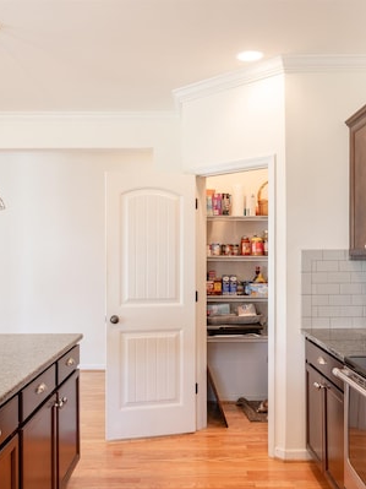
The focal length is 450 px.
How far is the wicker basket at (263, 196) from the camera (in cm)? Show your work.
Endpoints: (264, 182), (263, 215)
Real size ≈ 30.5 cm
Apparent size = √((264 − 263)² + (215 − 182)²) = 33 px
Distance = focal length × real size ÷ apparent size = 450 × 30.5 ÷ 33 = 415.9 cm
